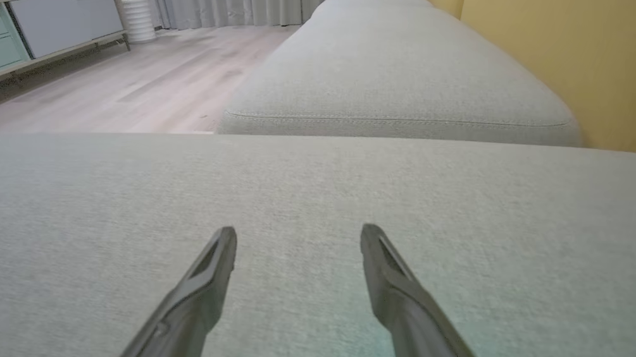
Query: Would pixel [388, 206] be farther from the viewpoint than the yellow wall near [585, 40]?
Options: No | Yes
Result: No
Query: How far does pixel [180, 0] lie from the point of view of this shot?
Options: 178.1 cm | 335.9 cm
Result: 335.9 cm
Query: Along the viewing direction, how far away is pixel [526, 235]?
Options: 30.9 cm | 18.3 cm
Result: 18.3 cm
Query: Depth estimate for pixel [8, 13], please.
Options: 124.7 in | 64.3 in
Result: 64.3 in
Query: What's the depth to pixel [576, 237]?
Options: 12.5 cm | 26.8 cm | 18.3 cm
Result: 18.3 cm
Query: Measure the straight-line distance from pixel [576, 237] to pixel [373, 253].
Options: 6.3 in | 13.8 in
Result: 6.3 in
